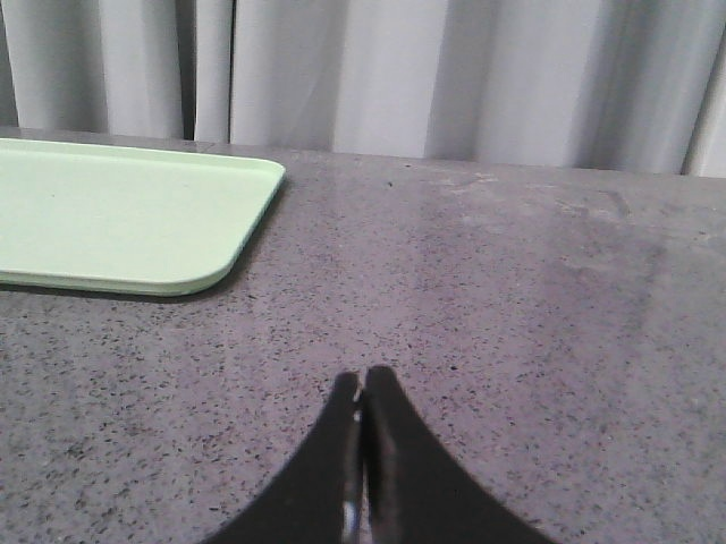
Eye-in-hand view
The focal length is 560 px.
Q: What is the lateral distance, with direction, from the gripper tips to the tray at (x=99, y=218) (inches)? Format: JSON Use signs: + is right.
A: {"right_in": -7.8}
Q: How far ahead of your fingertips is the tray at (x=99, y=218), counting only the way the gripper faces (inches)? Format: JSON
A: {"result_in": 11.8}
